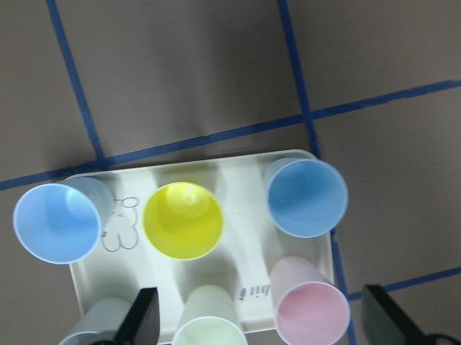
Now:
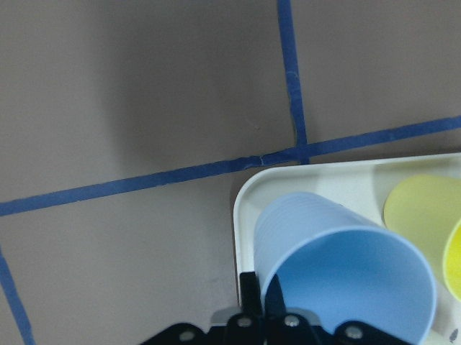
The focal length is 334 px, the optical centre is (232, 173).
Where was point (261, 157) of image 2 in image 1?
[74, 167]
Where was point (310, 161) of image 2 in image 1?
[109, 168]
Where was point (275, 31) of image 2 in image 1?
[71, 87]
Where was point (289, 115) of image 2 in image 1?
[88, 139]
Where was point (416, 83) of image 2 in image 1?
[174, 114]
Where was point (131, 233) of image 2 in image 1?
out of view
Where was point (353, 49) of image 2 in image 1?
[125, 95]
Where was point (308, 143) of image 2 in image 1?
[105, 157]
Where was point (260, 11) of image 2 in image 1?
[59, 76]
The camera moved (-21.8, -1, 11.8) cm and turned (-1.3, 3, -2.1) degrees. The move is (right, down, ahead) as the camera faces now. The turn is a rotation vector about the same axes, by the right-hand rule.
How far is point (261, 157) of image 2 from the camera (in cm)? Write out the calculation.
Match in image 1: (74, 167)
Lens distortion: small
With the camera's turn undone = (74, 167) rotated by (1.3, -3, 2.1) degrees = (52, 153)
Shift in x = 52 - 261 = -209 px
Pixels from centre = 52 - 232 = -180 px
Depth = (focal length * move right - pixels from centre * move ahead) / shift = (334 * (-21.8) - (-180) * 11.8) / (-209) = (-7281.2 - (-2124)) / (-209) = -5157.2 / (-209) = 24.7 cm
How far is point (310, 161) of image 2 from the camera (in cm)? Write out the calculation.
Match in image 1: (109, 168)
Lens distortion: small
With the camera's turn undone = (109, 168) rotated by (1.3, -3, 2.1) degrees = (89, 155)
Shift in x = 89 - 310 = -221 px
Pixels from centre = 89 - 232 = -143 px
Depth = (focal length * move right - pixels from centre * move ahead) / shift = (334 * (-21.8) - (-143) * 11.8) / (-221) = (-7281.2 - (-1687.4)) / (-221) = -5593.8 / (-221) = 25.3 cm
